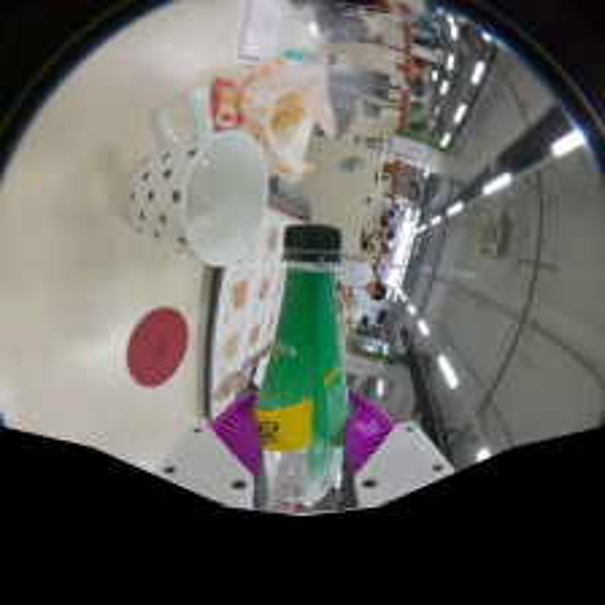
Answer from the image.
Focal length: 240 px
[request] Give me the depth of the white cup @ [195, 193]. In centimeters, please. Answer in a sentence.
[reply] The z-distance from the camera to the white cup @ [195, 193] is 17.0 cm.
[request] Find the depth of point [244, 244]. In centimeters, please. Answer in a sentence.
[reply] The range from the camera to point [244, 244] is 17.0 cm.
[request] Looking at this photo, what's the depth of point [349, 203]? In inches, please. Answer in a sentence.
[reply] From where the picture was taken, point [349, 203] is about 24.4 in away.
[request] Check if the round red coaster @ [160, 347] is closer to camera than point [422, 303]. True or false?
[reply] true
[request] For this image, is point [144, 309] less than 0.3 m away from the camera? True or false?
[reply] true
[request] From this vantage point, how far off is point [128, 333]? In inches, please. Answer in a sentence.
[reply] Point [128, 333] lies at roughly 6.4 in from the camera.
